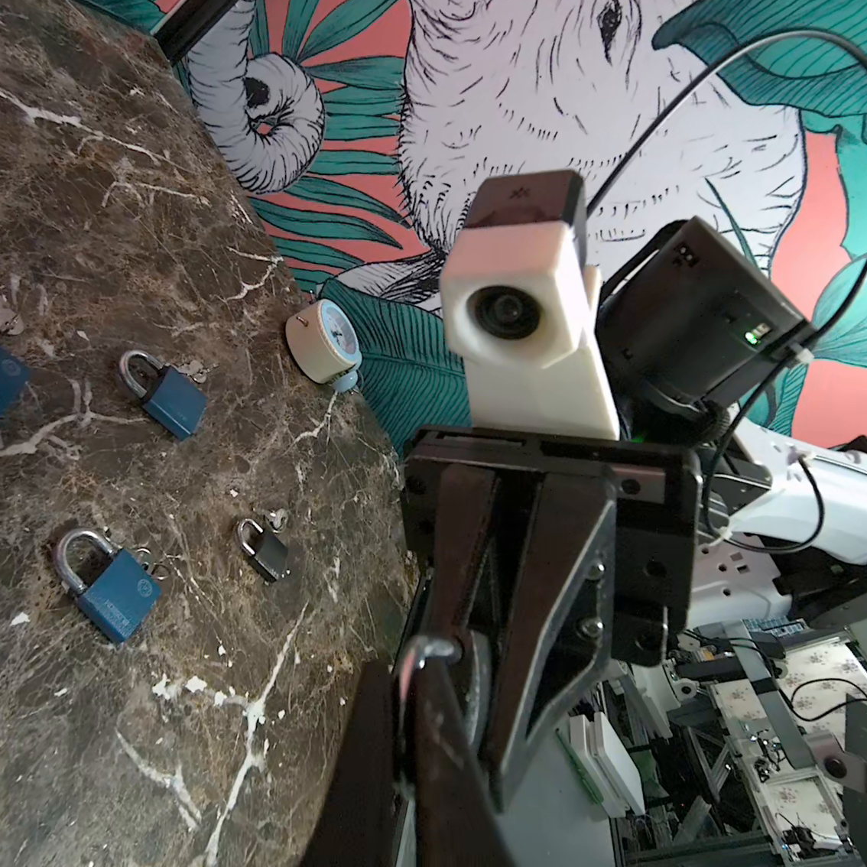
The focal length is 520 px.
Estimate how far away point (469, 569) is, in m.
0.147
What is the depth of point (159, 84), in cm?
61.3
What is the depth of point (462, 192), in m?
0.692
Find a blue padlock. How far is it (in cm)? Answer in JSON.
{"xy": [173, 403], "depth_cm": 39.3}
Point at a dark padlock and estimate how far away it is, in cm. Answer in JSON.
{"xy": [260, 543], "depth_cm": 41.7}
